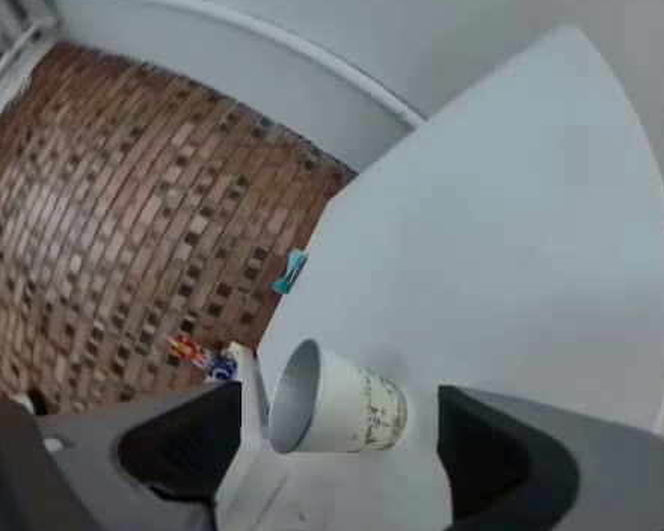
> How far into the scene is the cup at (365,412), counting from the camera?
12.6 centimeters.
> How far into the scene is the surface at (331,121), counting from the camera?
74.0 centimeters.
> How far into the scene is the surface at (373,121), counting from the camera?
66.1 centimeters.
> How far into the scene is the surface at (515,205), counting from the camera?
14.9 centimeters.
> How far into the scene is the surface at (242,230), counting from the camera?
80.3 centimeters.
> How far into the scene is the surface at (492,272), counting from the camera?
14.8 centimeters.
